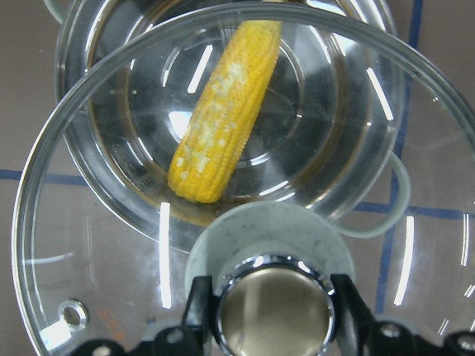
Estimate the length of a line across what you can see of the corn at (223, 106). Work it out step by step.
Actual size ≈ 4.7 cm
Opposite edges: (201, 96), (254, 120)
Apparent size = √((254 − 201)² + (120 − 96)²) = 58 px
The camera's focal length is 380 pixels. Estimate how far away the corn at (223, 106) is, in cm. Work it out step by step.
Distance = focal length × actual size ÷ apparent size = 380 × 4.7 ÷ 58 = 30.8 cm
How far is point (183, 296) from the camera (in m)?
0.291
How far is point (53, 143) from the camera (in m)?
0.188
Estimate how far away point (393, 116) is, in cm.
24.4
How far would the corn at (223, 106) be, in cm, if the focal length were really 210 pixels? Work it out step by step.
Distance = focal length × actual size ÷ apparent size = 210 × 4.7 ÷ 58 = 17.0 cm
